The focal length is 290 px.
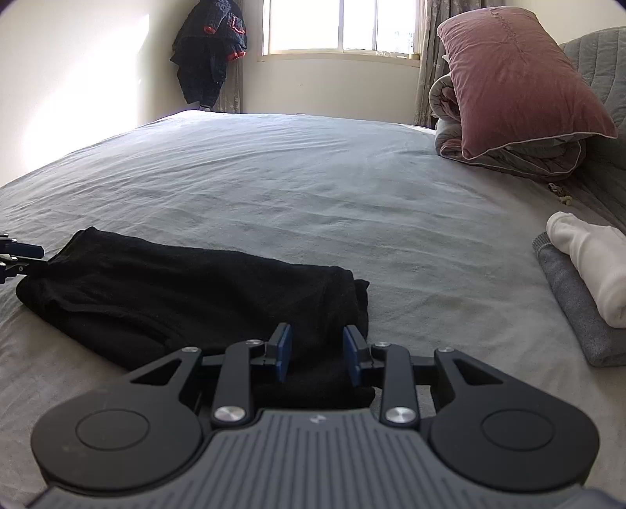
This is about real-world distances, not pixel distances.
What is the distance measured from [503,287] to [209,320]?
0.938ft

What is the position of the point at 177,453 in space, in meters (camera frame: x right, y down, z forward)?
(-0.026, 0.037, 0.041)

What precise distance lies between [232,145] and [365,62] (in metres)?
1.951

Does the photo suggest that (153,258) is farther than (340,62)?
No

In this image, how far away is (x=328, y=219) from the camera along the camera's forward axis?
0.376m

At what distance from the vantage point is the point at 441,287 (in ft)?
0.861

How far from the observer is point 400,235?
0.340 m

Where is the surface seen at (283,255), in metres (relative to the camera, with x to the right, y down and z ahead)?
(-0.034, -0.004, 0.306)

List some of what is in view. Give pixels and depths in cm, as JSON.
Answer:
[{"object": "black garment", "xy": [176, 289], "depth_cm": 22.6}]

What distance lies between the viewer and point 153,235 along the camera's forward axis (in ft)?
1.094

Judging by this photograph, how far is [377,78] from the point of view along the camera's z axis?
2047 mm

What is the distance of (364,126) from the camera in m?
1.146

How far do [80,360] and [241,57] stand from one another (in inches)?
112.05

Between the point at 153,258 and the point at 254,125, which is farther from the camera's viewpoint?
the point at 254,125

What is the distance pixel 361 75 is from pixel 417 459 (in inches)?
102.66

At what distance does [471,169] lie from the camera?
65.8 centimetres

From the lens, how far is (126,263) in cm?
24.5

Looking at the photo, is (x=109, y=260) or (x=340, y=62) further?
(x=340, y=62)
